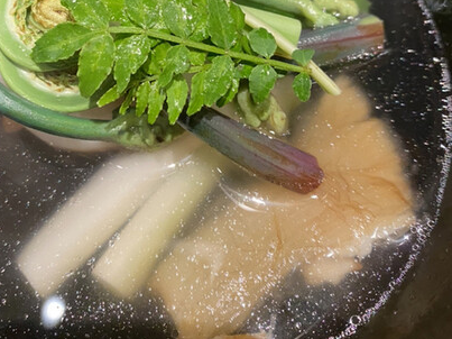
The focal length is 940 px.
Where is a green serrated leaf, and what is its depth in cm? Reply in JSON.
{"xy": [94, 63], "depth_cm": 17.9}
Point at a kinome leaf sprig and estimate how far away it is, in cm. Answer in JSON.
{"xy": [164, 47], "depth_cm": 18.2}
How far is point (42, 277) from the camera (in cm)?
19.5
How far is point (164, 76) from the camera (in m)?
0.179
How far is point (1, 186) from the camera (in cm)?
20.6
